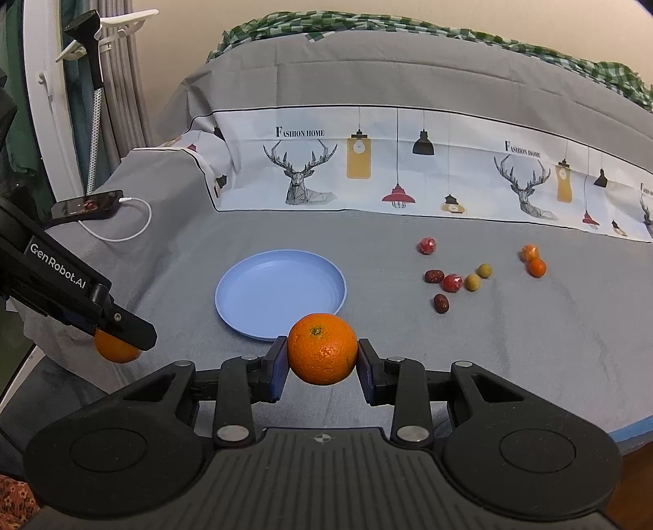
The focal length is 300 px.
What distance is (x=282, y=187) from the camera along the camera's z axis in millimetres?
757

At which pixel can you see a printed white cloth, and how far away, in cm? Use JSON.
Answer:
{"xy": [408, 171], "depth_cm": 73.1}

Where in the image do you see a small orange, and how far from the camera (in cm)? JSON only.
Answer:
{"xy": [537, 267], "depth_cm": 48.3}

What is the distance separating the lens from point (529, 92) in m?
0.583

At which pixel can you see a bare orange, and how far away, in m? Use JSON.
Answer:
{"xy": [323, 349], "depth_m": 0.124}

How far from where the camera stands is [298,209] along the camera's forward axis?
2.303ft

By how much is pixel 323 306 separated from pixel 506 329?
28.3 centimetres

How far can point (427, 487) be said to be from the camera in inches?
1.61

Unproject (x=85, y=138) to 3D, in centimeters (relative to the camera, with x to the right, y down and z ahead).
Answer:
(-82.2, -46.4, 73.1)

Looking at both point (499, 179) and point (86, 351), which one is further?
point (499, 179)

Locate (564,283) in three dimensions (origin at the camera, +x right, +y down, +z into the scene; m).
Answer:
(0.474, 0.019, 0.466)

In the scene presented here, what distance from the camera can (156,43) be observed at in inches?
30.14

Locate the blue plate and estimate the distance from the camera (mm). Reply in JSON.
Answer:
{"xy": [245, 285], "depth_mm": 485}

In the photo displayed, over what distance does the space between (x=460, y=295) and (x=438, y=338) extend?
0.351ft

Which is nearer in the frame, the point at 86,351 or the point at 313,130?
the point at 86,351

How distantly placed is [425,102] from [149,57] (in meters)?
1.013

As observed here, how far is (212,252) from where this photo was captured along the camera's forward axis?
0.577 meters

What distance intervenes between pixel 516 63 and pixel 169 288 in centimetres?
100.3

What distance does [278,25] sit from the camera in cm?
65.7

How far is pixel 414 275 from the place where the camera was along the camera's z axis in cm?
51.0

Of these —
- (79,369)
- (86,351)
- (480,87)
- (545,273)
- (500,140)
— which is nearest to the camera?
(79,369)
